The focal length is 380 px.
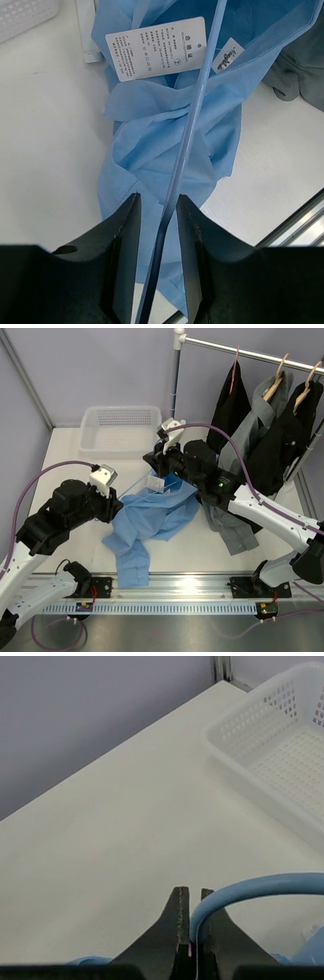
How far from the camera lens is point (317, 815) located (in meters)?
0.554

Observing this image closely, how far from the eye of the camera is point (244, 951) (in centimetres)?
8.2

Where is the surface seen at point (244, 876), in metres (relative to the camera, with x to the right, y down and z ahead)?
(0.115, 0.081, 0.522)

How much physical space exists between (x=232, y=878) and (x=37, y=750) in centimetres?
40.8

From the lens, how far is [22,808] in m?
0.687

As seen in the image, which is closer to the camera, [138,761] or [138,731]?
[138,761]

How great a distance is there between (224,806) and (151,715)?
29.8 cm

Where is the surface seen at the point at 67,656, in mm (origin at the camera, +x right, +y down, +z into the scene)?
(-147, -251, 634)

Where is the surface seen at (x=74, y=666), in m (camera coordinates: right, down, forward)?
(-0.138, -0.243, 0.649)

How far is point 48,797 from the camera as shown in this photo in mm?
694

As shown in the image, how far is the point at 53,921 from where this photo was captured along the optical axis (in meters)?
0.537

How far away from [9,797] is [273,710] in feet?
1.584

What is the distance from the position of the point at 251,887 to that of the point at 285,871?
1.476ft

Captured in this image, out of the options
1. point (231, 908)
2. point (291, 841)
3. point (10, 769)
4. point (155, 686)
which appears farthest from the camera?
point (155, 686)

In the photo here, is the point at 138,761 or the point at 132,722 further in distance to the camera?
the point at 132,722

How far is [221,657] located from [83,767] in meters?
0.362

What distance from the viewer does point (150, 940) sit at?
0.092 m

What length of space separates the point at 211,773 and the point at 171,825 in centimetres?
12.3

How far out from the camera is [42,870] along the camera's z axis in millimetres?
595

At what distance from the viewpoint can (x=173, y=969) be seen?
7.0cm

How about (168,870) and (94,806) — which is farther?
(94,806)

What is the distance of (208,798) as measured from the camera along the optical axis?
0.624m

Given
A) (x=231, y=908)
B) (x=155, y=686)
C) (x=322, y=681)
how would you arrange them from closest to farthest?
1. (x=231, y=908)
2. (x=322, y=681)
3. (x=155, y=686)
